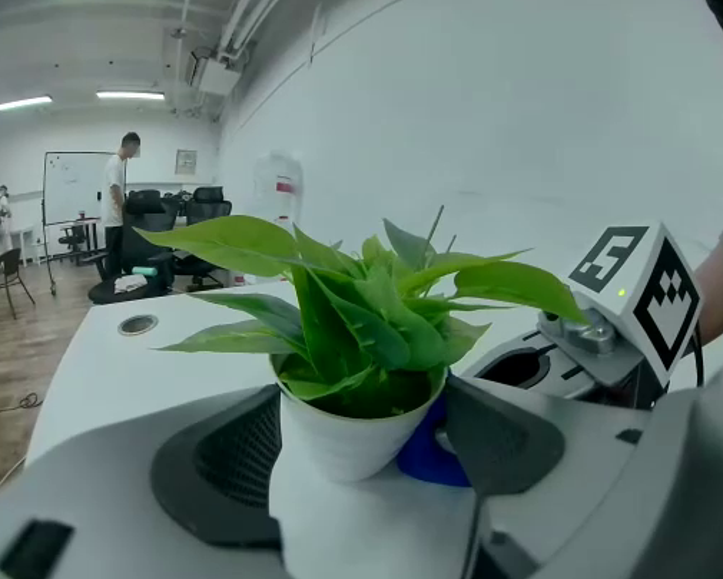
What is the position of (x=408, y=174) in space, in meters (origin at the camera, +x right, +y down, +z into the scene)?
(0.186, -0.450, 0.769)

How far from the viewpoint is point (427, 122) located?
671 mm

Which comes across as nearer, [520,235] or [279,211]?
[520,235]

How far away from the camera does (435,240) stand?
73.1cm

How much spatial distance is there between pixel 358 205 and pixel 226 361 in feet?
2.937

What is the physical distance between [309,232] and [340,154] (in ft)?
1.682

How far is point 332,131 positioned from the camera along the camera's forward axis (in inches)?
41.37

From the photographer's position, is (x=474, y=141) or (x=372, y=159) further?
(x=372, y=159)

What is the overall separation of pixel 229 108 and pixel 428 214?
468.7 centimetres

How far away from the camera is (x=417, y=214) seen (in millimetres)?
771

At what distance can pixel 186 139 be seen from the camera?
130.00 inches

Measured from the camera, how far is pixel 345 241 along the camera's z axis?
1.090 m

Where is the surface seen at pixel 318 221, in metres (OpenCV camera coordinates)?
(-0.258, -0.409, 1.244)

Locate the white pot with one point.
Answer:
[330, 439]

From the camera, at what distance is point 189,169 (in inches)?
144.53

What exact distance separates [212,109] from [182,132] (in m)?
0.820

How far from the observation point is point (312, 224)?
1.289 m

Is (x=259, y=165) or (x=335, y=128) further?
(x=259, y=165)
